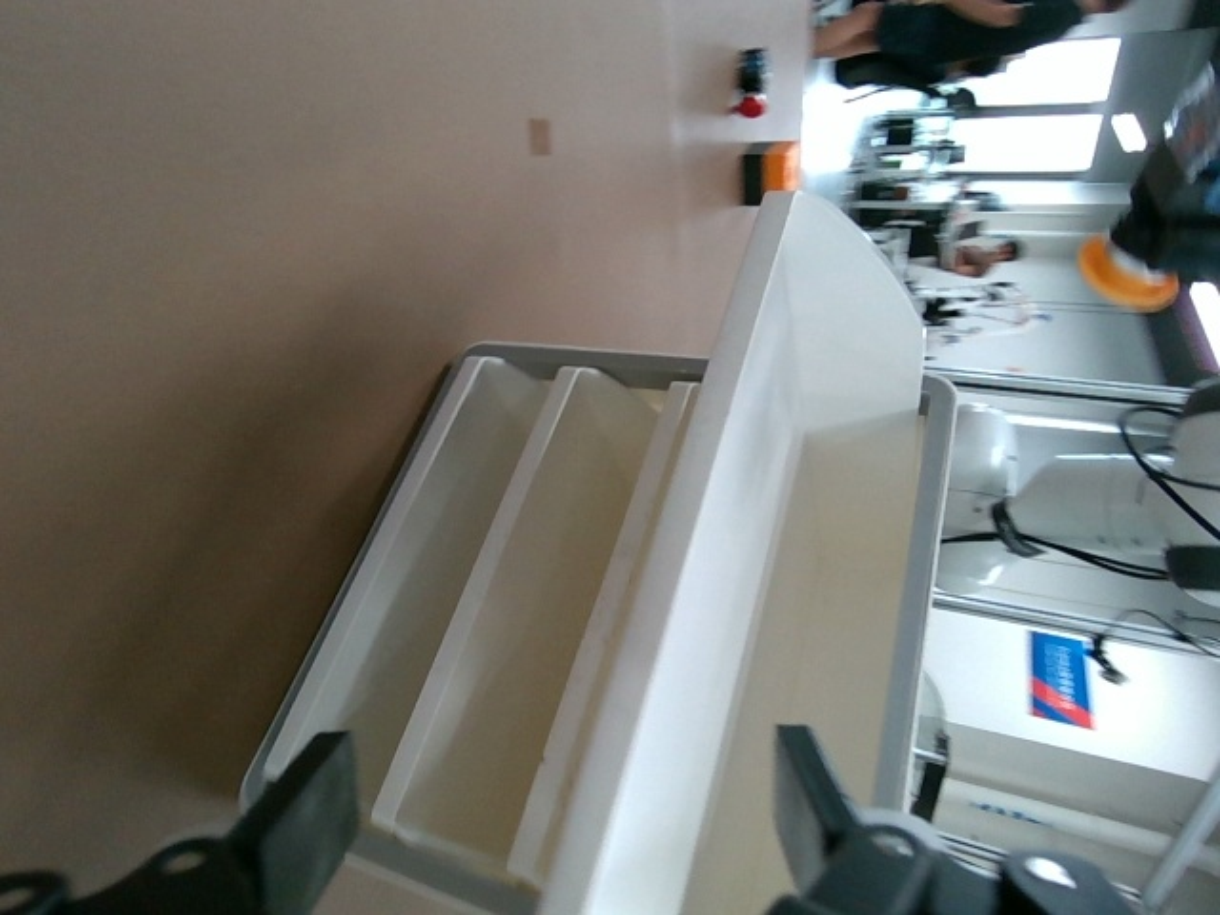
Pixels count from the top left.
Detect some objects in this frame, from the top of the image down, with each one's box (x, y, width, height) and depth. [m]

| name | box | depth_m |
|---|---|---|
| black and red object | [730, 48, 40, 70] | 0.944 |
| orange and black box | [742, 141, 59, 65] | 0.973 |
| white plastic storage bin | [244, 194, 709, 721] | 0.180 |

